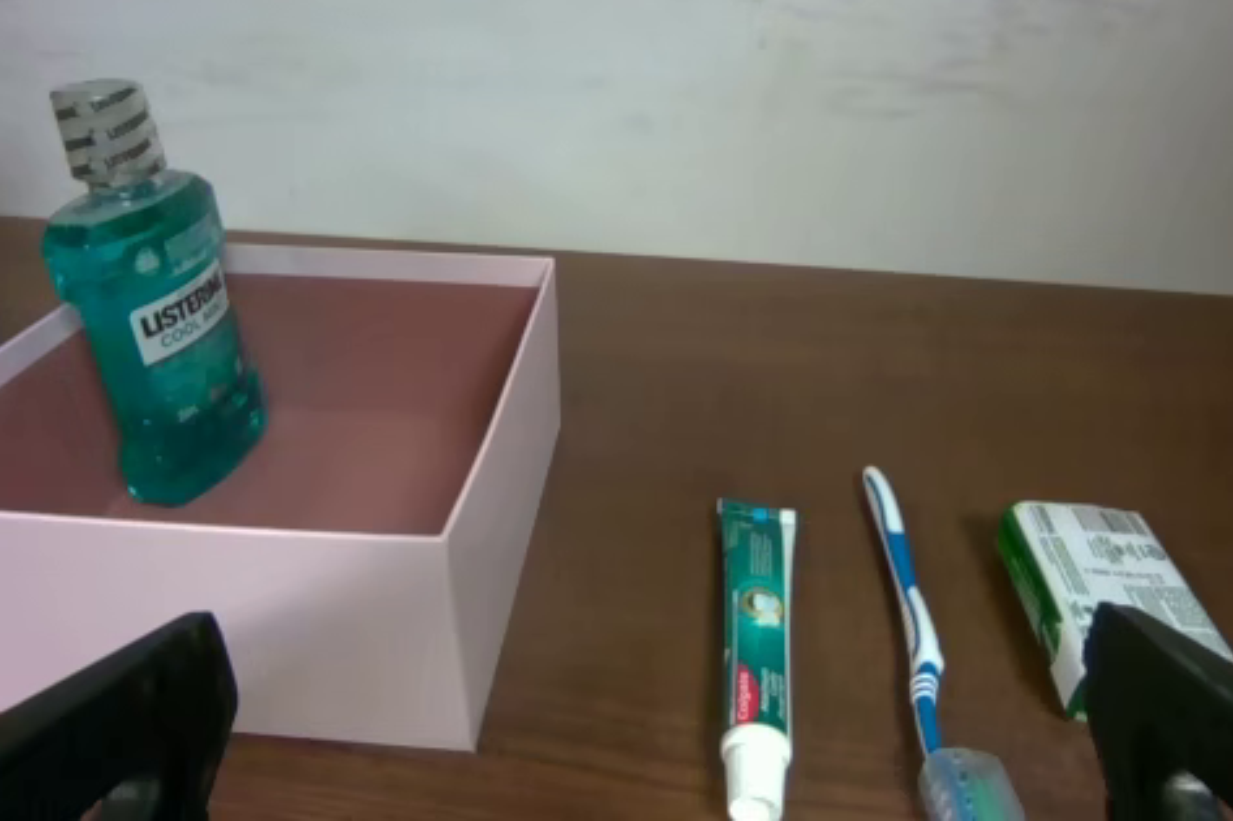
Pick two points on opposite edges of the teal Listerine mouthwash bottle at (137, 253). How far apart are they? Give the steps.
Physical size ≈ 17.6 cm
Edges: (81, 84), (215, 484)
Apparent size = √((215 - 81)² + (484 - 84)²) = 422 px
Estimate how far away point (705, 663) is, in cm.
30.7
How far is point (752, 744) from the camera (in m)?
0.256
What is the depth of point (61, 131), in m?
0.307
